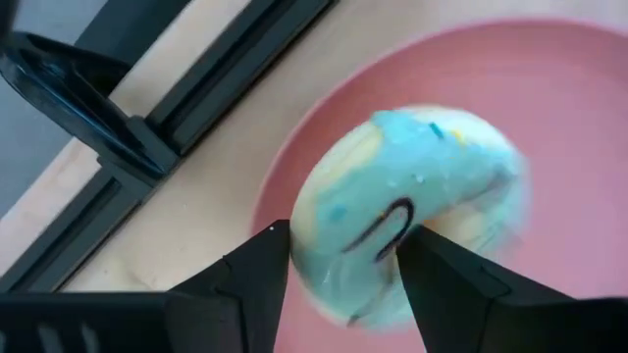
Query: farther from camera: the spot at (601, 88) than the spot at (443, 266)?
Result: yes
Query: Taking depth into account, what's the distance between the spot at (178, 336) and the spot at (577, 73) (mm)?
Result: 155 millimeters
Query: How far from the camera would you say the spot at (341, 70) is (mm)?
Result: 140 millimeters
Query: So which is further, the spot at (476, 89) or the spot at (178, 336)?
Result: the spot at (476, 89)
